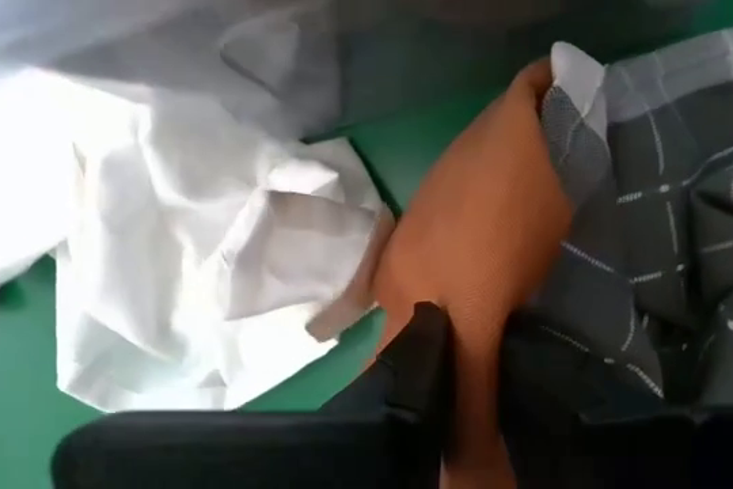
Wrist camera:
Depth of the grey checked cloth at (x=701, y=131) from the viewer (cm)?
18.6
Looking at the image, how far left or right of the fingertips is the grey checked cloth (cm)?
right 10.8
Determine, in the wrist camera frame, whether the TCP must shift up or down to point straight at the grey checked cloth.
up
